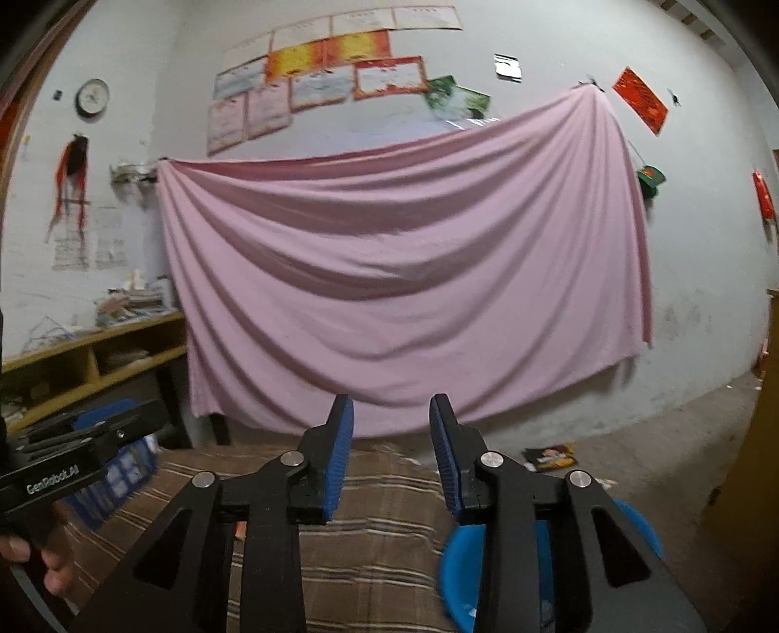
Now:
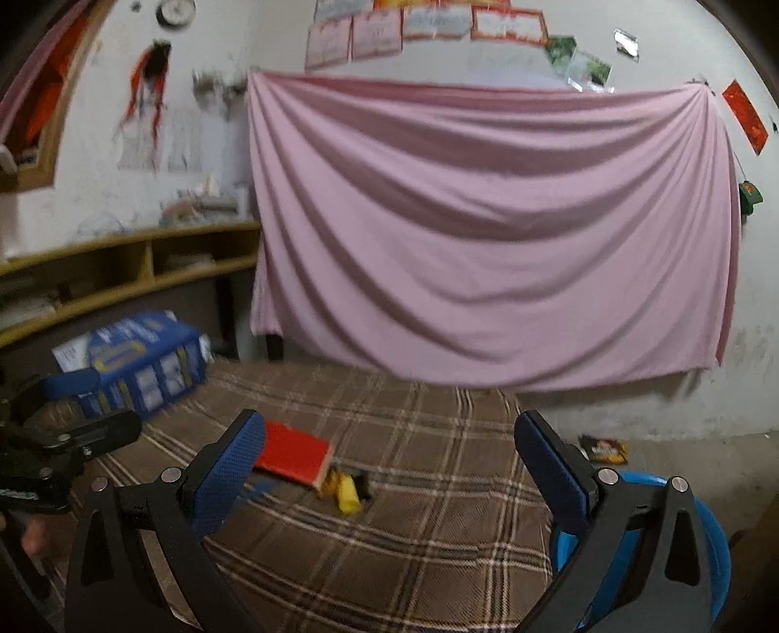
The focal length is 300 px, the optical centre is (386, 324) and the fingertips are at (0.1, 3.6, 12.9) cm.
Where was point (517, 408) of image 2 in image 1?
[392, 460]
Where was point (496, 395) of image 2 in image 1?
[377, 452]
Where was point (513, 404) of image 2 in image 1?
[392, 456]
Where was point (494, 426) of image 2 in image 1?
[370, 478]
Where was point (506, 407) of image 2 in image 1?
[381, 461]
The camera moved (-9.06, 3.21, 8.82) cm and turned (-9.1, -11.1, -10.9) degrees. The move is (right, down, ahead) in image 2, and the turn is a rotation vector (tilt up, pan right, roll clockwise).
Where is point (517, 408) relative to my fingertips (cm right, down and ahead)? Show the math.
Match in image 1: (392, 460)
Lens distortion: too large to triangulate
Depth by eye ≈ 29.3 cm
Right of the camera ≈ 14.2 cm
Down from the camera ≈ 9.1 cm
From the fingertips = (right, down, depth) - fingertips = (14.2, 9.1, 29.3) - (0.1, 3.6, 12.9) = (14.1, 5.5, 16.4) cm
Is that point where the fingertips would close? no
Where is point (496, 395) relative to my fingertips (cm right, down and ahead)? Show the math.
Match in image 1: (377, 452)
Lens distortion: too large to triangulate
Depth by eye ≈ 31.2 cm
Right of the camera ≈ 12.4 cm
Down from the camera ≈ 8.0 cm
From the fingertips = (right, down, depth) - fingertips = (12.4, 8.0, 31.2) - (0.1, 3.6, 12.9) = (12.3, 4.4, 18.3) cm
Is that point where the fingertips would close? no
